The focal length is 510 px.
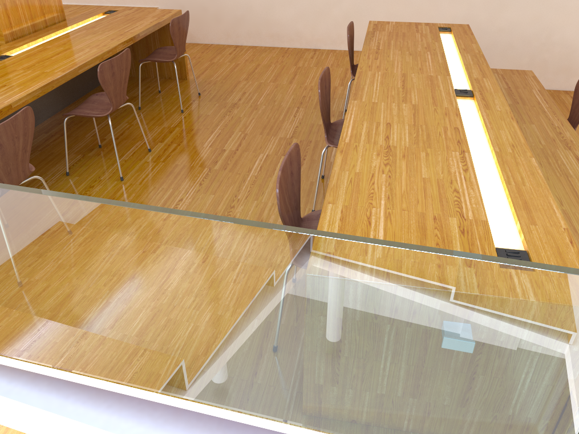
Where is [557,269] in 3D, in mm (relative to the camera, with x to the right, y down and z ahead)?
(593, 116, 1118)

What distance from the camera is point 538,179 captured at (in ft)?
5.94

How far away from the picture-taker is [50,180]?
3067 millimetres

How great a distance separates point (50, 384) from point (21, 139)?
3.39 feet

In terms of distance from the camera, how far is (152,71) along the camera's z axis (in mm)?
4699

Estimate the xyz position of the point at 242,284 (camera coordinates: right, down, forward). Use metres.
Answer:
(-0.13, 0.18, 1.38)

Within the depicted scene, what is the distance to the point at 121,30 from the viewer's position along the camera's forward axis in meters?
3.74

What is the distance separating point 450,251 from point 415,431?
26.0 inches

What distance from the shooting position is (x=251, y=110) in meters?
4.02

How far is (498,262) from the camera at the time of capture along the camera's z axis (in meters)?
1.14

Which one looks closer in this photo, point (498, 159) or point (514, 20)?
point (498, 159)

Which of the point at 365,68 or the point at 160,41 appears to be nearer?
the point at 365,68

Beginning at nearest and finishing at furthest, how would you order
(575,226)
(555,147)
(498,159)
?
(498,159) < (575,226) < (555,147)

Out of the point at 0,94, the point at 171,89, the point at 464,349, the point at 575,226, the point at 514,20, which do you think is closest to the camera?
the point at 464,349

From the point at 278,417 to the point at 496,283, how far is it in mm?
874

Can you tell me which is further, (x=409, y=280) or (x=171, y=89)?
(x=171, y=89)

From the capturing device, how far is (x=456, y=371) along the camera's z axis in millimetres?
1348

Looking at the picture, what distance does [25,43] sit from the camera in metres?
3.43

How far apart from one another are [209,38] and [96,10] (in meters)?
1.60

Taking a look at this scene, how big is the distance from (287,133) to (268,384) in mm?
2358

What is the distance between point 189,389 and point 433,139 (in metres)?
1.36

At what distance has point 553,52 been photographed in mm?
5174

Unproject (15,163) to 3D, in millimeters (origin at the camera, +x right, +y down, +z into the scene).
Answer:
(-1172, -230, 2165)
